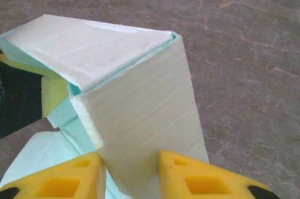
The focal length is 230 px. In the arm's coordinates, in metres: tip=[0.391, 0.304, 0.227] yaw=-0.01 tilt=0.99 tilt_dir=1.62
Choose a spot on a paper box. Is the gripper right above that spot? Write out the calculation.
Paper box: pixel (147, 117)
Where the gripper would land: (132, 161)
Gap right in the image ≈ 0.007 m
Gap up in the image ≈ 0.012 m
Image right, in the arm's axes = (cos(yaw), sin(yaw)) = (cos(-0.01), sin(-0.01)) = (1.000, -0.010)
Image up, in the arm's axes = (-sin(yaw), cos(yaw)) = (0.010, 1.000)
Move = gap right × image right + gap up × image up = 0.007 × (1.000, -0.010) + 0.012 × (0.010, 1.000) = (0.007, 0.012) m
New position = tip + move = (0.391, 0.304) + (0.007, 0.012) = (0.398, 0.316) m
Length of the move = √(0.007² + 0.012²) = 0.014 m
Lined up (within 0.02 m)? 0.014 < 0.02, so yes
